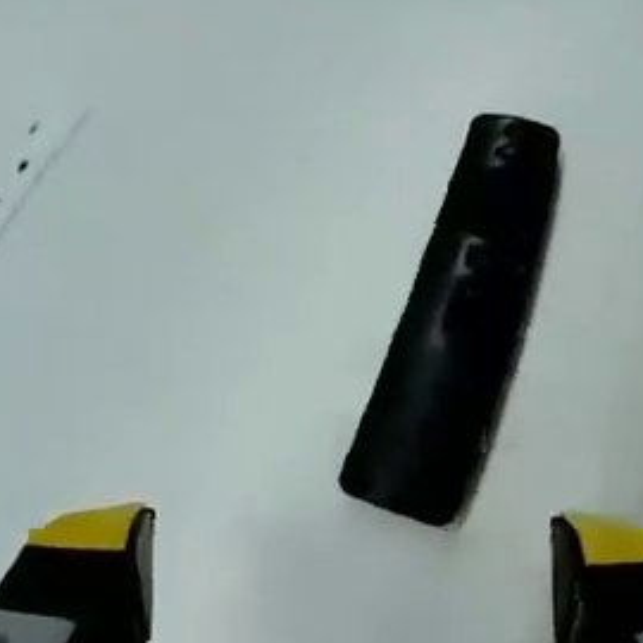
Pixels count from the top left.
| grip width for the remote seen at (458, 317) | 4.1 cm |
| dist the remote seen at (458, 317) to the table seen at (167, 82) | 21.9 cm |
